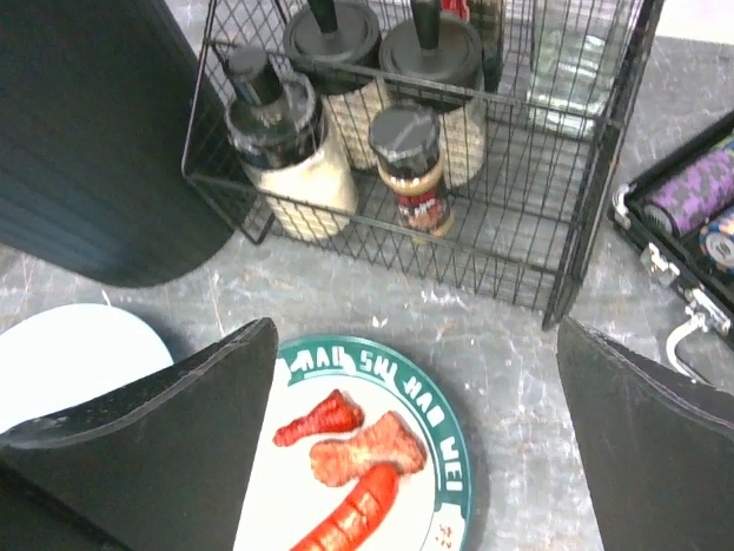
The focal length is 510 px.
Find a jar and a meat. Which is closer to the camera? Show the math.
Jar: pixel (285, 140), depth ≈ 28.7 cm
Meat: pixel (383, 444), depth ≈ 33.8 cm
Depths: 28.7 < 33.8
Closer to the camera: jar
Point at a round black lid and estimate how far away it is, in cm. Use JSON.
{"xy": [334, 31], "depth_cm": 31.2}
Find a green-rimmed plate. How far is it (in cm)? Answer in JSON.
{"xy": [328, 362], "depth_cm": 36.9}
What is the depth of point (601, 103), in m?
0.36
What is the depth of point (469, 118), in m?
0.34
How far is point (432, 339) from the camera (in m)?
0.38
